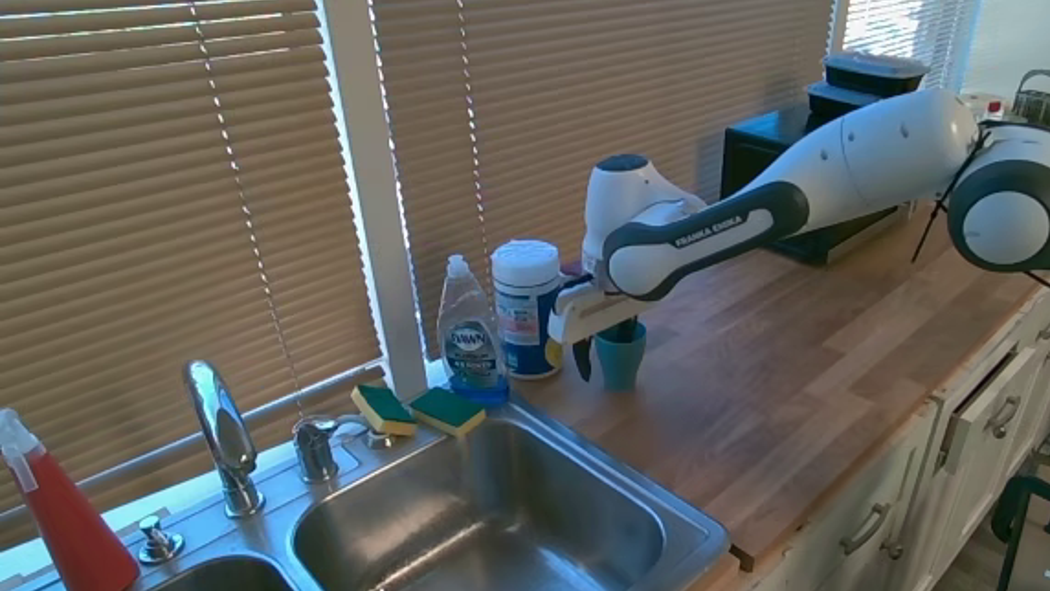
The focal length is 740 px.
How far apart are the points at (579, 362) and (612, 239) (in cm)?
28.0
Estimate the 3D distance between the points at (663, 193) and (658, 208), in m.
0.026
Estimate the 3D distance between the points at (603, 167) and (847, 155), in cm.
31.1
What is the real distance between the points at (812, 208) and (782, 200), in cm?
3.4
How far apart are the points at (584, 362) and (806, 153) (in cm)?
46.2
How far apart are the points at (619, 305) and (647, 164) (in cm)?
22.1
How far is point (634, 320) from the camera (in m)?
1.131
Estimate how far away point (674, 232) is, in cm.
83.7
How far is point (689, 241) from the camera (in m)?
0.831
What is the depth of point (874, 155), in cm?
73.6
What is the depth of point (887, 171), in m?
0.736
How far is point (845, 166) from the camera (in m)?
0.757
